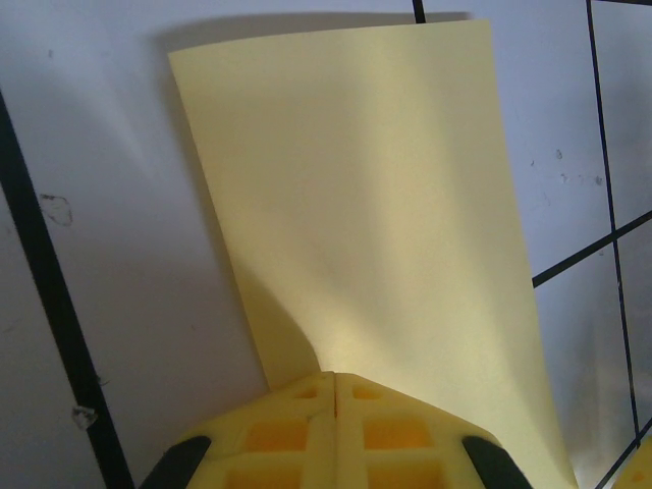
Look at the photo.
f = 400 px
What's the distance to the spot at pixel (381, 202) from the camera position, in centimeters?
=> 10.3
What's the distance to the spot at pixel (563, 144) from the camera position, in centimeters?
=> 15.1
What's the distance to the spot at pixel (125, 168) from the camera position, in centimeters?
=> 7.2
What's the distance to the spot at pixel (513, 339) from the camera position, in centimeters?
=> 13.4
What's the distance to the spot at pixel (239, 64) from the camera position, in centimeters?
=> 8.3
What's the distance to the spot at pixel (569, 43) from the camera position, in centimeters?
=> 15.3
